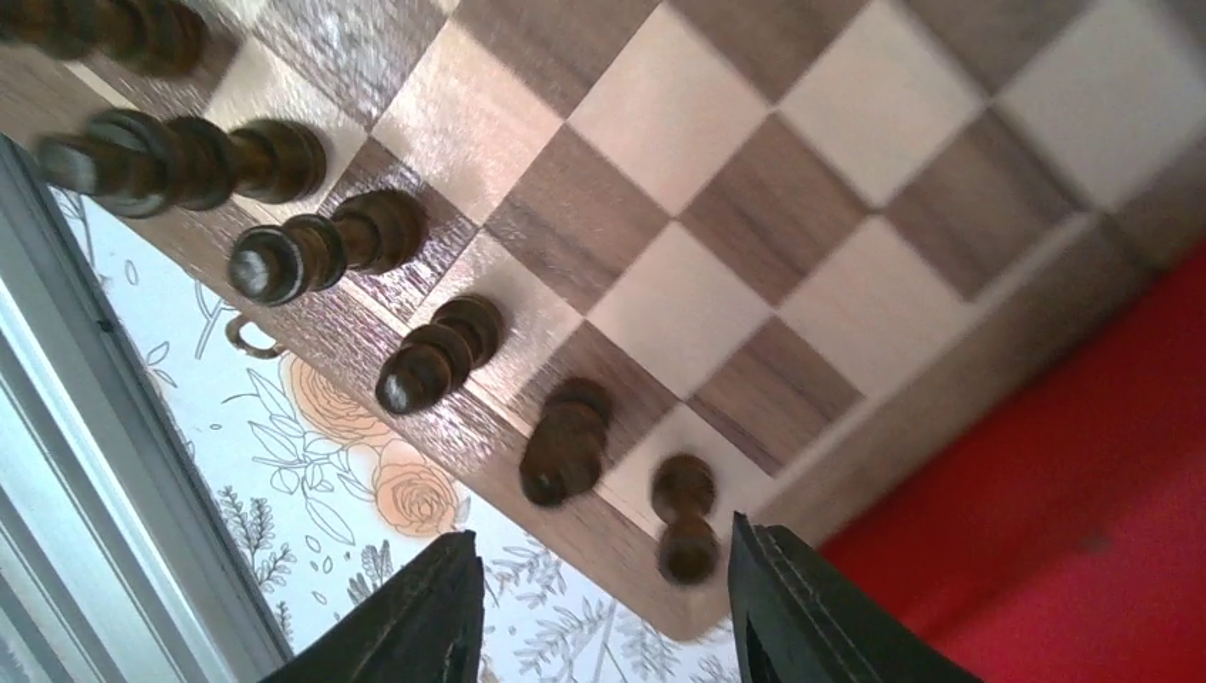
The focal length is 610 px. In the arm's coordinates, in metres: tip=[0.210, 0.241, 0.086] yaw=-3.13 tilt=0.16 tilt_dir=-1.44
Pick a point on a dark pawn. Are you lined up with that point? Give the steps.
Dark pawn: pixel (450, 347)
Spot straight below the gripper: (624, 422)
Offset right in the image ≈ -0.033 m
Offset up in the image ≈ 0.027 m
Image right, in the arm's axes = (cos(yaw), sin(yaw)) = (cos(-3.13), sin(-3.13)) = (-1.000, -0.012)
Image up, in the arm's axes = (-sin(yaw), cos(yaw)) = (0.012, -1.000)
Move = offset right · image right + offset up · image up = -0.033 · (-1.000, -0.012) + 0.027 · (0.012, -1.000) = (0.033, -0.027) m
New position = tip + move = (0.210, 0.241) + (0.033, -0.027) = (0.243, 0.214) m
Distance to move = √(0.033² + (-0.027)²) = 0.043 m
Lined up (within 0.02 m)? 0.043 ≥ 0.02, so no
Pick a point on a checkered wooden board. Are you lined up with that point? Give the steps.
Checkered wooden board: pixel (751, 191)
Spot straight below the gripper: (624, 422)
Offset right in the image ≈ 0.027 m
Offset up in the image ≈ 0.054 m
Image right, in the arm's axes = (cos(yaw), sin(yaw)) = (cos(-3.13), sin(-3.13)) = (-1.000, -0.012)
Image up, in the arm's axes = (-sin(yaw), cos(yaw)) = (0.012, -1.000)
Move = offset right · image right + offset up · image up = 0.027 · (-1.000, -0.012) + 0.054 · (0.012, -1.000) = (-0.026, -0.054) m
New position = tip + move = (0.210, 0.241) + (-0.026, -0.054) = (0.184, 0.187) m
Distance to move = √((-0.026)² + (-0.054)²) = 0.060 m
Lined up (within 0.02 m)? 0.060 ≥ 0.02, so no
